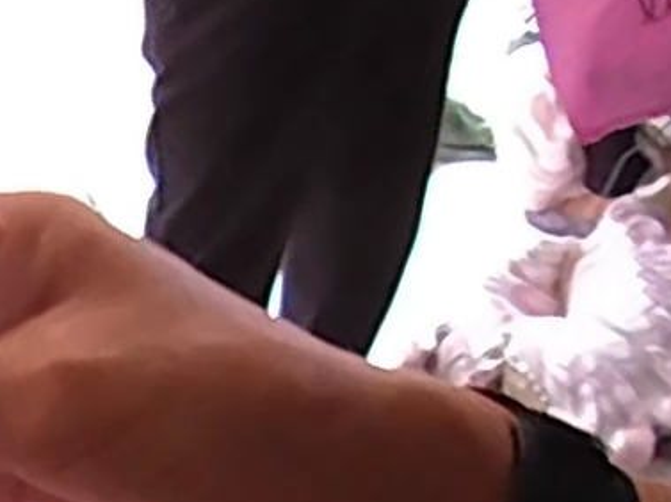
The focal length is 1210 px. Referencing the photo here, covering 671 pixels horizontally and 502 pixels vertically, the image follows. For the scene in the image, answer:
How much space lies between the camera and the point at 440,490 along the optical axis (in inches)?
9.90

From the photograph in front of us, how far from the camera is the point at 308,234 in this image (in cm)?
149.9

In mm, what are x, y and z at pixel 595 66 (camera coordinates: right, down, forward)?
(238, -169, 1094)

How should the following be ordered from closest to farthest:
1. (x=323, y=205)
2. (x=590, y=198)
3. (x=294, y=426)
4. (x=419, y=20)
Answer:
(x=294, y=426), (x=419, y=20), (x=323, y=205), (x=590, y=198)

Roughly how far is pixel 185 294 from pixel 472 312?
1537 millimetres

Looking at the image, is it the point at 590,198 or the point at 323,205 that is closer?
the point at 323,205

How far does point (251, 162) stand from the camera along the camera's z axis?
140.4 centimetres

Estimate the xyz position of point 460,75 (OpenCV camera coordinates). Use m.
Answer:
(0.266, -0.374, 2.557)

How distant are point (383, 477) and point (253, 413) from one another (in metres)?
0.036

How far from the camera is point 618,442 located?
1.620 m

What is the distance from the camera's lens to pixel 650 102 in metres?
1.079

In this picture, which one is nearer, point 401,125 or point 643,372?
point 401,125

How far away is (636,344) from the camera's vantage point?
1.716m

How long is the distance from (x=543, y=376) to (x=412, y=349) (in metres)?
0.189

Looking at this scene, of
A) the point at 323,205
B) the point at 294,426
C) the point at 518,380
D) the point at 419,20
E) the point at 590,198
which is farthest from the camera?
the point at 590,198

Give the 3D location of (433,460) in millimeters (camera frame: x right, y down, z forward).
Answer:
(20, 43, 247)

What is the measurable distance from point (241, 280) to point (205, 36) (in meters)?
0.407

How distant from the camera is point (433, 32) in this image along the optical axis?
130.1cm

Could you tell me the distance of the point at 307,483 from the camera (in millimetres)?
232

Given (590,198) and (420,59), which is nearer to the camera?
(420,59)

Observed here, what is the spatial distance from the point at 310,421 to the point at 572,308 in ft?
5.326

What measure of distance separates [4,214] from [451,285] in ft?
5.028

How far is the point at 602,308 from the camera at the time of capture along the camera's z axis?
178.0 cm
